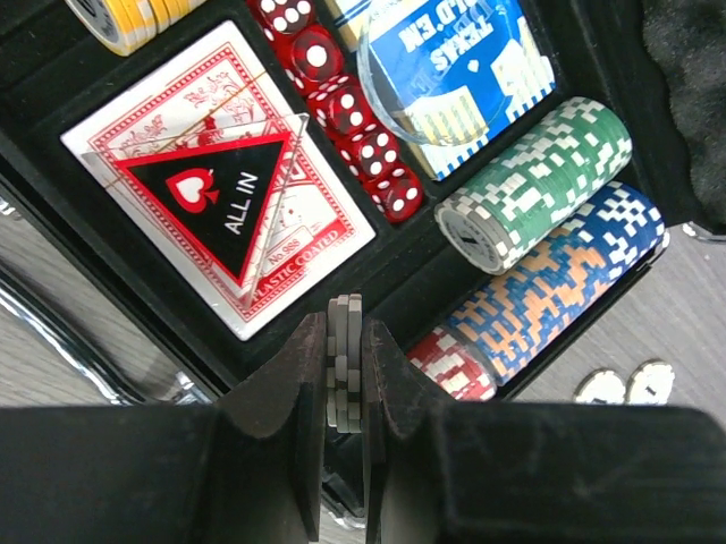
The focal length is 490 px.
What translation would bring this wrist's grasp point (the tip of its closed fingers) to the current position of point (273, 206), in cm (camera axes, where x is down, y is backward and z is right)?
(-4.1, -2.1, -2.4)

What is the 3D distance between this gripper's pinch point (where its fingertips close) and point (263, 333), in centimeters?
4.7

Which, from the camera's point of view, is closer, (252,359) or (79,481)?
(79,481)

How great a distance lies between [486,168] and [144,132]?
12.9 centimetres

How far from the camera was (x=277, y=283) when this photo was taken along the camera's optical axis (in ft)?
0.595

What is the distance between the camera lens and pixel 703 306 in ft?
1.053

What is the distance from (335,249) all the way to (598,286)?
0.116 meters

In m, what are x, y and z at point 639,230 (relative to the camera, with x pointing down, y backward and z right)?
(-0.018, -0.215, 0.120)

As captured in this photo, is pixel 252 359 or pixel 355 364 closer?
pixel 355 364

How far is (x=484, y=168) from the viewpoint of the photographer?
0.201 meters

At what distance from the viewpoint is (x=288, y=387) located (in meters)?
0.091

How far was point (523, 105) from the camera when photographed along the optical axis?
0.657 feet

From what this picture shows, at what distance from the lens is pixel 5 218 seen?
0.543 ft

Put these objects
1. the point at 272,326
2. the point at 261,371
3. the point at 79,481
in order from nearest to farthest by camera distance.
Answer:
the point at 79,481, the point at 261,371, the point at 272,326

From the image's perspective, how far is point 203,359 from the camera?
16.9 cm

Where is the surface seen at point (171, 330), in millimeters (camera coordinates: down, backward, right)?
(20, -163, -65)

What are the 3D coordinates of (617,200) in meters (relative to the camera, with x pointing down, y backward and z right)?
(-0.032, -0.217, 0.112)

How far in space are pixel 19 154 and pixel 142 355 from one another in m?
0.093

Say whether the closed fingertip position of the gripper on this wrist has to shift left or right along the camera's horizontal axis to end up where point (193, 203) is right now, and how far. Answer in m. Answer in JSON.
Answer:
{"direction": "left", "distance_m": 0.048}

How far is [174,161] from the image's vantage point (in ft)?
0.501

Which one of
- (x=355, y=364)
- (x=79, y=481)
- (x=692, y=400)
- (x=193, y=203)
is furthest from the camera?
(x=692, y=400)

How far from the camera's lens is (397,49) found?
0.171 meters

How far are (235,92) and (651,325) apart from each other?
28.0 cm

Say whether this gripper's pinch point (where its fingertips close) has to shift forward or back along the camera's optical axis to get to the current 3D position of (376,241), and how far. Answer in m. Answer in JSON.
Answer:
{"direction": "forward", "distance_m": 0.044}

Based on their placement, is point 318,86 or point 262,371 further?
point 318,86

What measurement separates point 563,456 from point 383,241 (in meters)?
0.163

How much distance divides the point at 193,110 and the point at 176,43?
0.020 m
